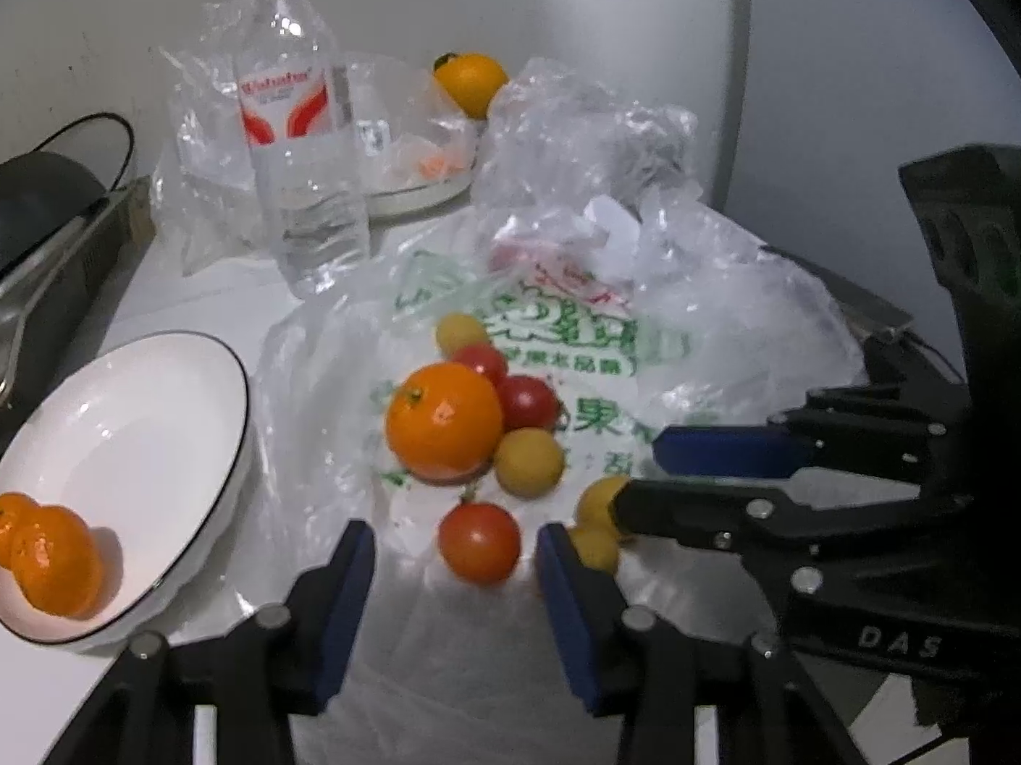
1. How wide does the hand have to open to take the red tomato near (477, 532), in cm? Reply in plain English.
Around 2.6 cm across.
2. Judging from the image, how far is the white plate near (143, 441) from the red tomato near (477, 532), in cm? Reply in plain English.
17.9 cm or so.
